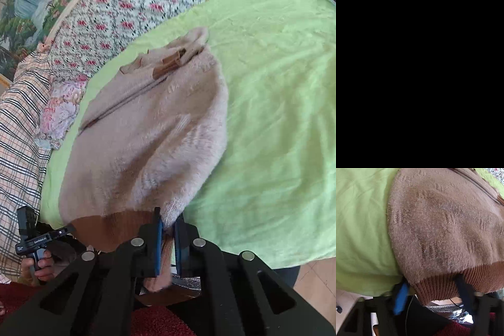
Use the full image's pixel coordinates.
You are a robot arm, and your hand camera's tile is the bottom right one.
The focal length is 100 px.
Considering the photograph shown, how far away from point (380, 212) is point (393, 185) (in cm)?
5.1

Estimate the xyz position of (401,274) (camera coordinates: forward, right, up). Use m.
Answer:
(0.097, -0.020, -0.024)

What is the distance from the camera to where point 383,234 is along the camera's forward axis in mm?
87

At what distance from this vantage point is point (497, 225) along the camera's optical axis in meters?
0.128

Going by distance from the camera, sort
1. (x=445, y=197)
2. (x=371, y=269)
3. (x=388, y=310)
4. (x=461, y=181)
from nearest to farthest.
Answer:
(x=388, y=310) → (x=371, y=269) → (x=445, y=197) → (x=461, y=181)

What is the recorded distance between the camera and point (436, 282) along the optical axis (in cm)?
10.3

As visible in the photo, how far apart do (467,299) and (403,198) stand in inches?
4.94

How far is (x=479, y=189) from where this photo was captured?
0.761ft

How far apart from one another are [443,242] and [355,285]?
11.0 cm

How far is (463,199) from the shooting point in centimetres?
14.5

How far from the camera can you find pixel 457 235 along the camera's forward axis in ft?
0.351

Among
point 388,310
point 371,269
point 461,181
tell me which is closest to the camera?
point 388,310

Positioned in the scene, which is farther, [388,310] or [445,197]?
[445,197]

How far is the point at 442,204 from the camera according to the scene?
4.08 inches

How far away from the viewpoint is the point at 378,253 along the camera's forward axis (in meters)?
0.085

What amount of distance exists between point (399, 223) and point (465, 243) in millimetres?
82

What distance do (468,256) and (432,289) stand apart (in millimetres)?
60

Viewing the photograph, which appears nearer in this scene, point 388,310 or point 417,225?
point 388,310

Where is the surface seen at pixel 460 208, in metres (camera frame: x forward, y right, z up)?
(0.108, 0.052, 0.057)

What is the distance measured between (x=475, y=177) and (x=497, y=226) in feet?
0.700

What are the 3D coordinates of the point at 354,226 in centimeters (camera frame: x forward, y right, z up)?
(7.7, -6.6, 2.4)

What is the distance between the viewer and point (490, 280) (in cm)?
12.6

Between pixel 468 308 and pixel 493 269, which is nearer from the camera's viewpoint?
pixel 468 308
